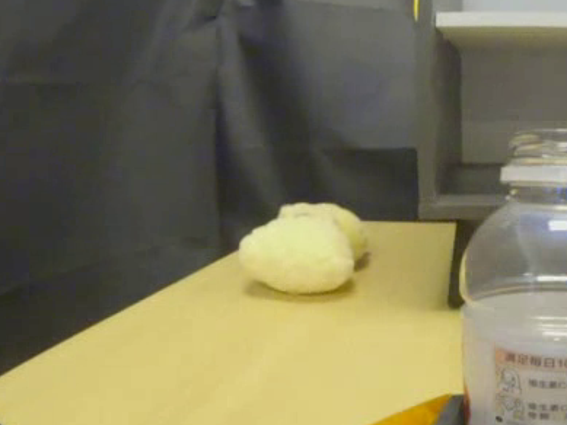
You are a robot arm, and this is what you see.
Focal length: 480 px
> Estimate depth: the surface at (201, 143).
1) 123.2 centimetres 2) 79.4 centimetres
1)
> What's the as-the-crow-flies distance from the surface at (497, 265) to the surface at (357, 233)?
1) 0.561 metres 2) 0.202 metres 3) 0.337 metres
1)
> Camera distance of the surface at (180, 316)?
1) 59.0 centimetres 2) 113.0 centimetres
1)
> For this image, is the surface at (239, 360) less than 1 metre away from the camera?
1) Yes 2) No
1)
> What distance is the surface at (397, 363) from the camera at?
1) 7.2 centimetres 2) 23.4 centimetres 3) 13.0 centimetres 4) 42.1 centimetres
4)
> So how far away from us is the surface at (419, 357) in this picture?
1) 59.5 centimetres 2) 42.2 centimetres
2)
